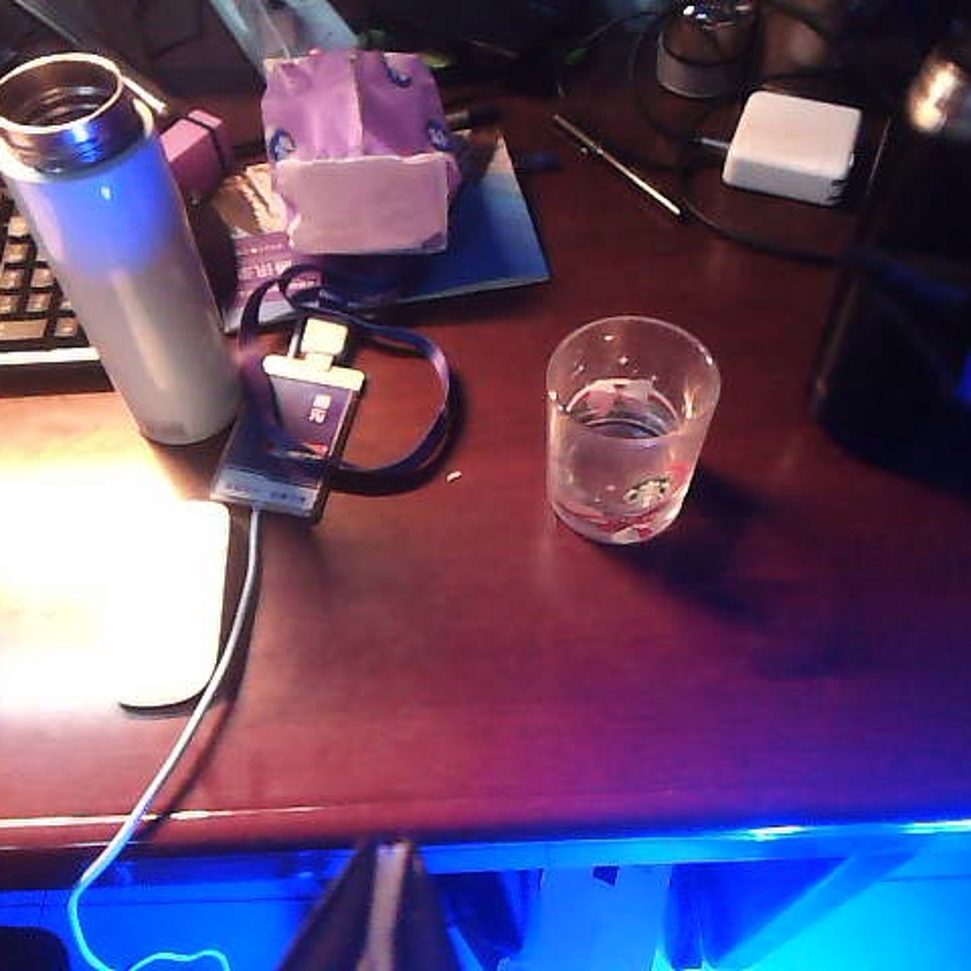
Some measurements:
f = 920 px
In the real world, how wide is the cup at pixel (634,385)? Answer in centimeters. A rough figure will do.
Somewhere near 7 centimeters.
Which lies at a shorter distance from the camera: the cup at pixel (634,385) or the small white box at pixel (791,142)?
That would be the cup.
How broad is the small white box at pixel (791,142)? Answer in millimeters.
77 millimeters, roughly.
